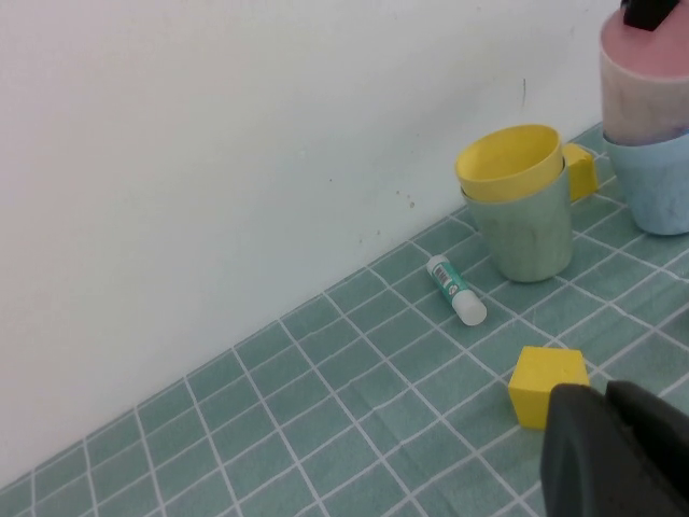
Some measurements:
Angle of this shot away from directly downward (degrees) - 61 degrees
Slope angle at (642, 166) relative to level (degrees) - 82 degrees
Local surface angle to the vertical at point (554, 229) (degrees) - 9 degrees
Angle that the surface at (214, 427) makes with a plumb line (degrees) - 90 degrees
